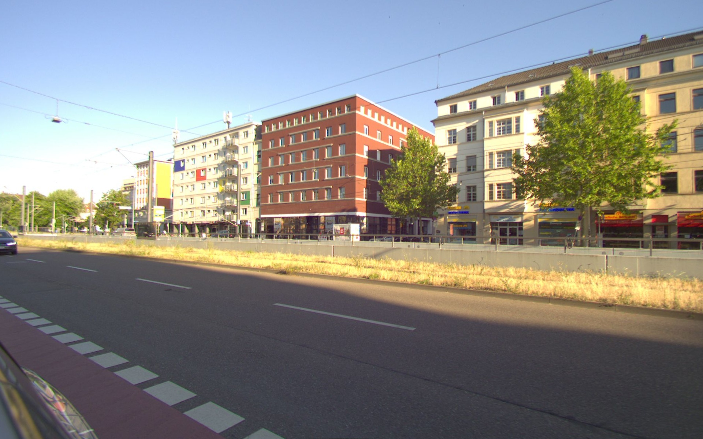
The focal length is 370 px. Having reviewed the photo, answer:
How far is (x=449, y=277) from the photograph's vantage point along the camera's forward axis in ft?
33.6

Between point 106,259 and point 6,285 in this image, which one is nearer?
point 6,285

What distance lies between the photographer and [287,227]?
63.1m

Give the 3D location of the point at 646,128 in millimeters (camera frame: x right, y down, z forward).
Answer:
(26324, -7681, 32040)

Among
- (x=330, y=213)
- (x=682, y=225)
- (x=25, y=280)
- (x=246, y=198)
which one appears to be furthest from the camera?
(x=246, y=198)

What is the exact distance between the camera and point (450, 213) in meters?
43.1

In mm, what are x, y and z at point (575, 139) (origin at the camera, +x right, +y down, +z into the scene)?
(18051, -5976, 28686)

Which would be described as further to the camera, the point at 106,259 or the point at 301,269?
the point at 106,259

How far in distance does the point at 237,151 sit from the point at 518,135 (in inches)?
1995

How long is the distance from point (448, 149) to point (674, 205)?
21.2 meters

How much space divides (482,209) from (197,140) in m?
61.5

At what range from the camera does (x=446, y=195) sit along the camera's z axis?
3662 cm

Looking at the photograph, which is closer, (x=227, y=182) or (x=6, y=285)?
(x=6, y=285)

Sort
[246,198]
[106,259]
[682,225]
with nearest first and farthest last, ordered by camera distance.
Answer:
[106,259]
[682,225]
[246,198]

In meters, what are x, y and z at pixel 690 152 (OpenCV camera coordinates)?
(28.81, -5.34, 30.56)

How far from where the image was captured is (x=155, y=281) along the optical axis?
10.2m

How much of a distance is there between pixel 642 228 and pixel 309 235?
4204cm

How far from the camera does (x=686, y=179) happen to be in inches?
1207

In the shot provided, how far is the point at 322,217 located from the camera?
183 ft

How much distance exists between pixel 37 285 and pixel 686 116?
4366 cm

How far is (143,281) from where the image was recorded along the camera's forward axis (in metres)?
10.3

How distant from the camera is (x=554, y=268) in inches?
434

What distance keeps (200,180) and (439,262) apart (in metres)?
72.6
